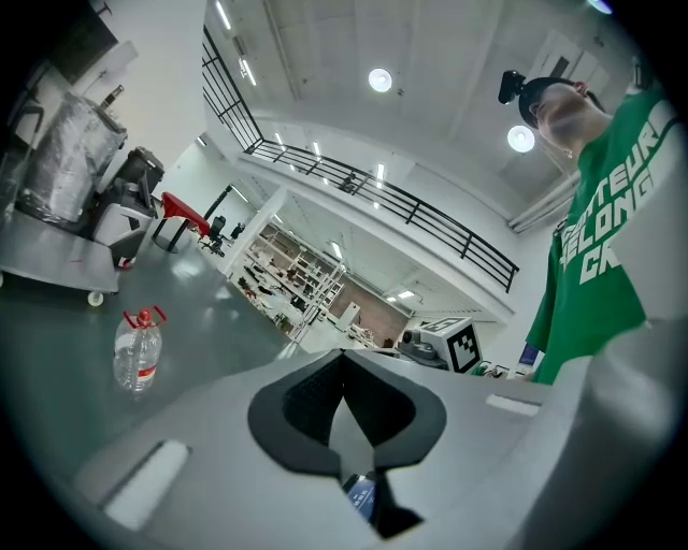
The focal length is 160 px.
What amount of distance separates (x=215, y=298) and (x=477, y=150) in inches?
229.80

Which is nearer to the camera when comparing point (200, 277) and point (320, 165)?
point (200, 277)

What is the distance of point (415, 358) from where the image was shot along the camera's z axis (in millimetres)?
176

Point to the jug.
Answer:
[139,349]

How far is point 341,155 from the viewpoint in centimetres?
576.7

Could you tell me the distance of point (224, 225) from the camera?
4.735 metres

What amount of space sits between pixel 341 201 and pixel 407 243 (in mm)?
1484

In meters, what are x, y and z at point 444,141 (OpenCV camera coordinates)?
(2.311, -3.024, 2.807)

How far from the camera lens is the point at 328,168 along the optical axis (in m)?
3.778

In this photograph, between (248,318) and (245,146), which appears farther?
(245,146)

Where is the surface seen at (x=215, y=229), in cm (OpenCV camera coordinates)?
(-431.3, -141.6, 452.1)

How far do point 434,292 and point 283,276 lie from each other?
3.871 metres

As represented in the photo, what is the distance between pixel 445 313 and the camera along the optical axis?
4.812 metres

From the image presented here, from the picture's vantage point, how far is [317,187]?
3.075 metres

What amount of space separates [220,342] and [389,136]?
17.098 feet

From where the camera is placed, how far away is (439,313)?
523.3 centimetres

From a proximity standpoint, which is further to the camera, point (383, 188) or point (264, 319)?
point (383, 188)

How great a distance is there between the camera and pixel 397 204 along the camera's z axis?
3150 millimetres
